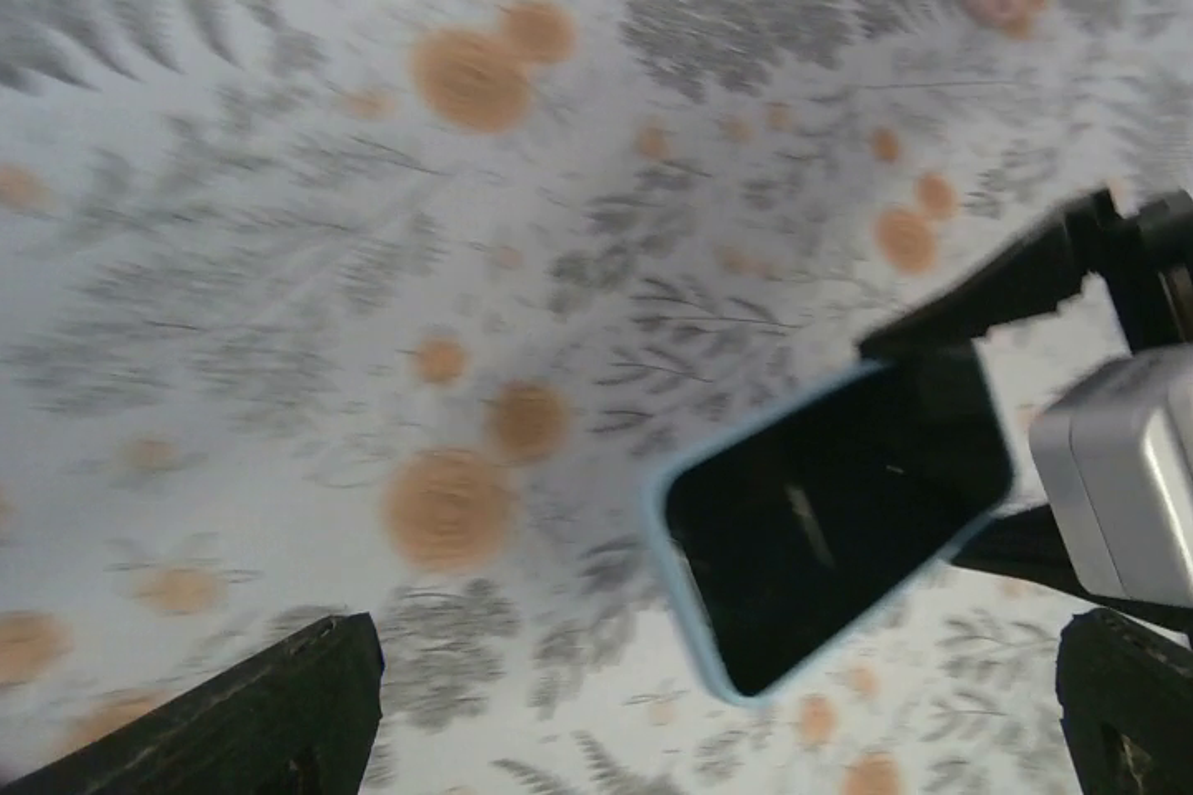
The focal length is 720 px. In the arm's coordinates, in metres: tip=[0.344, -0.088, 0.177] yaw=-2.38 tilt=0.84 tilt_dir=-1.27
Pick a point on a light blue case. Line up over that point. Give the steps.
Light blue case: pixel (671, 567)
Where the gripper would land: (499, 632)
Offset right in the image ≈ 0.032 m
Offset up in the image ≈ 0.018 m
Image right, in the arm's axes = (cos(yaw), sin(yaw)) = (cos(-2.38), sin(-2.38)) = (-0.724, -0.690)
Image up, in the arm's axes = (-sin(yaw), cos(yaw)) = (0.690, -0.724)
Move = offset right · image right + offset up · image up = 0.032 · (-0.724, -0.690) + 0.018 · (0.690, -0.724) = (-0.011, -0.035) m
New position = tip + move = (0.344, -0.088) + (-0.011, -0.035) = (0.333, -0.123) m
Distance to move = √((-0.011)² + (-0.035)²) = 0.037 m
Lined up already (within 0.02 m)? 0.037 ≥ 0.02, so no
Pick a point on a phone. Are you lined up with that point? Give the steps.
Phone: pixel (847, 489)
Where the gripper would land: (499, 632)
Offset right in the image ≈ 0.094 m
Offset up in the image ≈ 0.043 m
Image right, in the arm's axes = (cos(yaw), sin(yaw)) = (cos(-2.38), sin(-2.38)) = (-0.724, -0.690)
Image up, in the arm's axes = (-sin(yaw), cos(yaw)) = (0.690, -0.724)
Move = offset right · image right + offset up · image up = 0.094 · (-0.724, -0.690) + 0.043 · (0.690, -0.724) = (-0.038, -0.096) m
New position = tip + move = (0.344, -0.088) + (-0.038, -0.096) = (0.306, -0.184) m
Distance to move = √((-0.038)² + (-0.096)²) = 0.103 m
Lined up (within 0.02 m)? 0.103 ≥ 0.02, so no
